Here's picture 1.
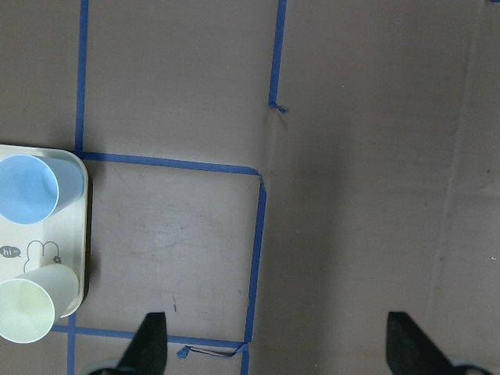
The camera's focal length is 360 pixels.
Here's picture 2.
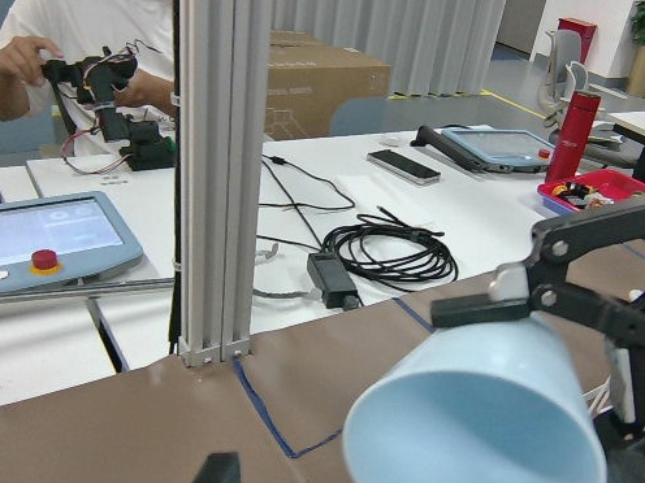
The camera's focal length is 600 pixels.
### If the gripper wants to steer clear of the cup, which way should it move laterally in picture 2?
left

